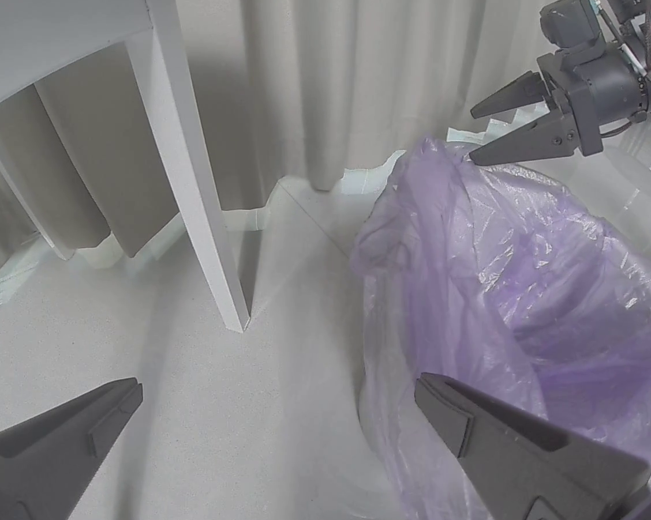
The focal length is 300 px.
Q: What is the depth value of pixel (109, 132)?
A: Approximately 30.1 centimeters
